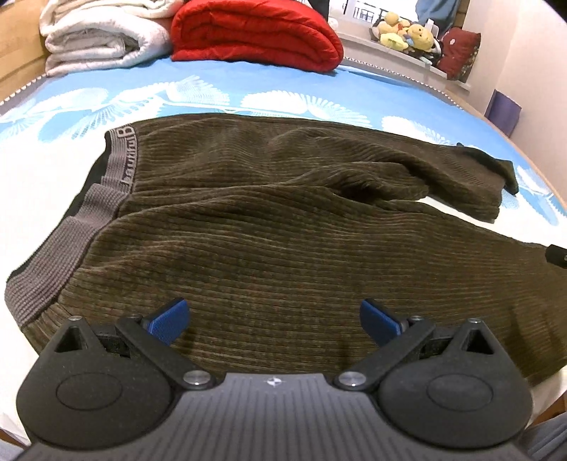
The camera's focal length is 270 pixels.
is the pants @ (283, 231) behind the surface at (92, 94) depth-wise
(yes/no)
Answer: No.
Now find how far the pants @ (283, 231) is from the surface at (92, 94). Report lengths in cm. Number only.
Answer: 62.9
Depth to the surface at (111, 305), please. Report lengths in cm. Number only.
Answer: 15.5
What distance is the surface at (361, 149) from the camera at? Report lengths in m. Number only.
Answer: 0.359
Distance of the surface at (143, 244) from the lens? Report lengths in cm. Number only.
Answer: 18.5
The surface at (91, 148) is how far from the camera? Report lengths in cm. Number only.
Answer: 30.8
